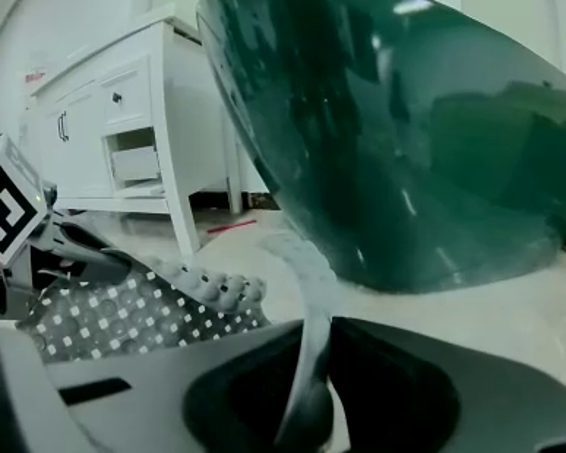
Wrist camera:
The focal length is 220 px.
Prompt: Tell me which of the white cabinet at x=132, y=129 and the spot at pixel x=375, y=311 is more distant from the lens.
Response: The white cabinet at x=132, y=129

